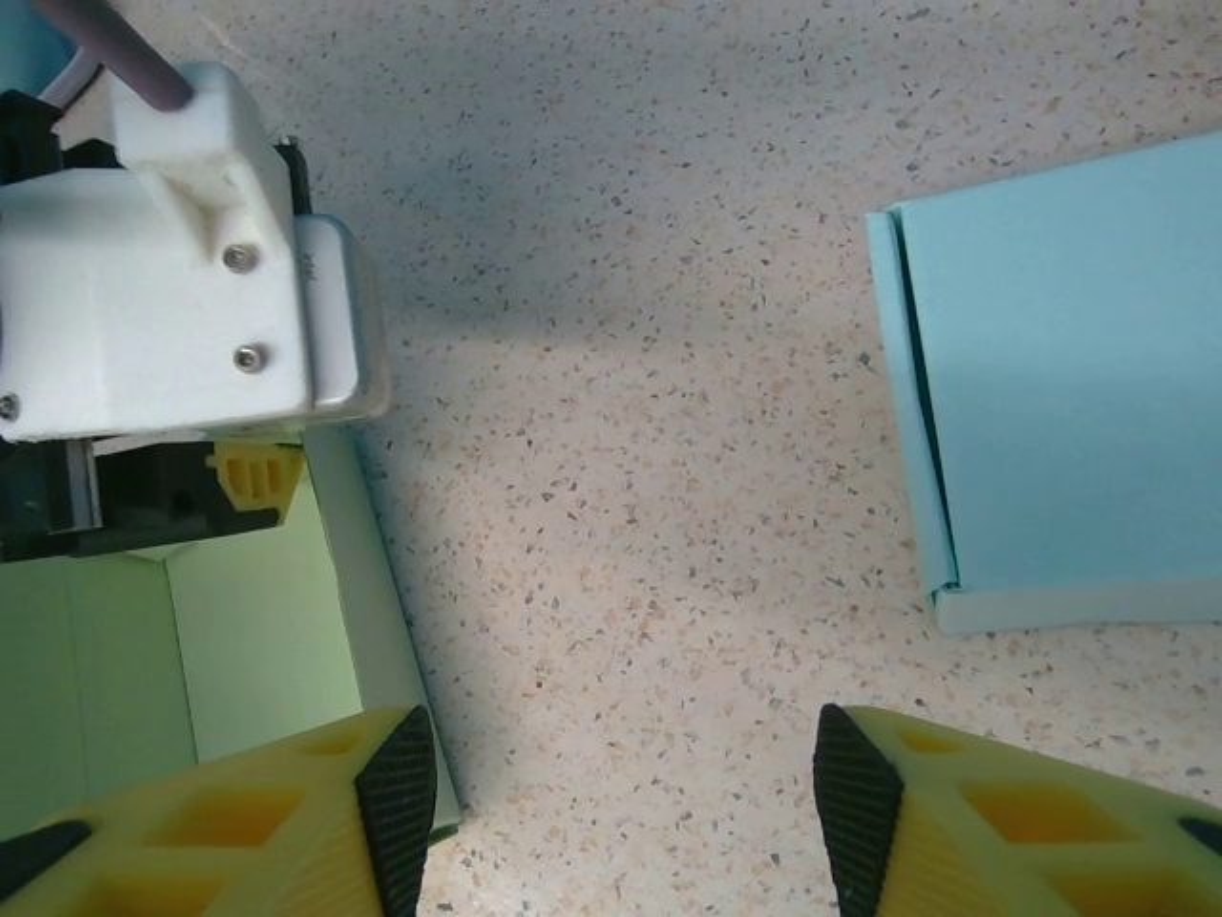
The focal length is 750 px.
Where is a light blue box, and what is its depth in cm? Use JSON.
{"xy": [1051, 300], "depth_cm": 17.2}
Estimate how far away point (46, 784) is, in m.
0.231
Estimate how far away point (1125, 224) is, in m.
0.171
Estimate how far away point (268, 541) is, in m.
0.289
